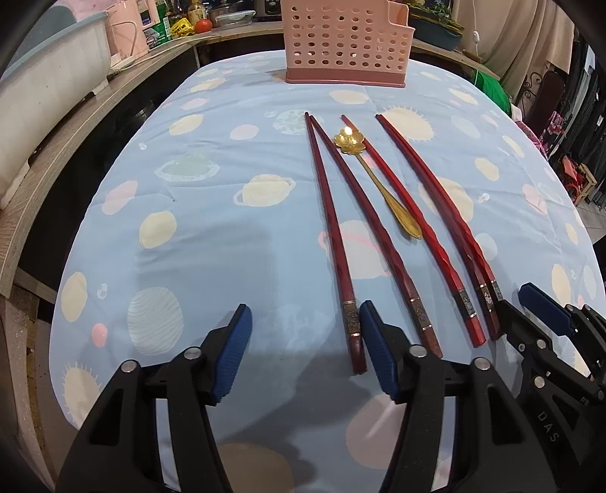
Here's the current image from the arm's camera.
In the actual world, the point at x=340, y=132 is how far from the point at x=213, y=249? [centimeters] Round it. Roughly 15 centimeters.
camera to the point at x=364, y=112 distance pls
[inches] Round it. Roughly 9 inches.
